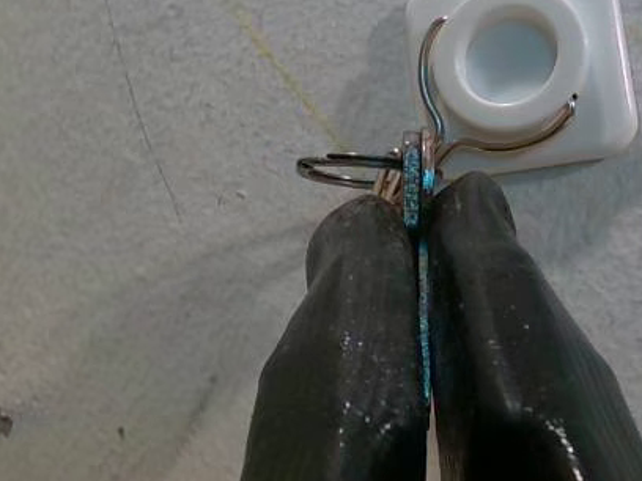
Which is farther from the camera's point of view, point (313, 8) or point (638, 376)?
point (313, 8)

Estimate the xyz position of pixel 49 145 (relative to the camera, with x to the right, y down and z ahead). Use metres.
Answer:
(-0.077, -0.027, 0.181)

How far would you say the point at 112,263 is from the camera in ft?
0.553

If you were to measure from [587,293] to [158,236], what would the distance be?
0.102 meters

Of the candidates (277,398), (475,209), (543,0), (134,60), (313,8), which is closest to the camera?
(277,398)

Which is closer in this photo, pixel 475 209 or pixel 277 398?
pixel 277 398

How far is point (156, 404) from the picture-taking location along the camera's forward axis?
0.161 m

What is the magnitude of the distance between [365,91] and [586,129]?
0.048 meters

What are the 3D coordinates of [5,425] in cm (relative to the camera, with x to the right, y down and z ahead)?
(-8.8, 5.1, 18.5)

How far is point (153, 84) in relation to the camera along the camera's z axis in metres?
0.165

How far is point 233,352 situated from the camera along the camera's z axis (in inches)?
5.99

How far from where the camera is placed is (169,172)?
0.162 m

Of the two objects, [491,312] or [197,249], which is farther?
[197,249]

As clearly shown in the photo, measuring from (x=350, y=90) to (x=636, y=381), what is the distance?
81 millimetres

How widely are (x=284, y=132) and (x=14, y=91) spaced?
0.094 m

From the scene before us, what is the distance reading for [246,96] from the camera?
15.2 centimetres

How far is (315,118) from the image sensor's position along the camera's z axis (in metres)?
0.143

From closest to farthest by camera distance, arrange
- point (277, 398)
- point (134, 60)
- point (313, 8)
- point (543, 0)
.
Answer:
point (277, 398) < point (543, 0) < point (313, 8) < point (134, 60)

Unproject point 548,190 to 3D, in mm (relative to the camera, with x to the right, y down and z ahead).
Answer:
(43, -9, 117)

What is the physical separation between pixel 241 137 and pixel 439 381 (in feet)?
0.316

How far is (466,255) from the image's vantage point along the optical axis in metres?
0.075

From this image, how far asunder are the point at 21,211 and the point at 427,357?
14.9cm

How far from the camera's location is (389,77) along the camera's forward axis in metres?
0.133
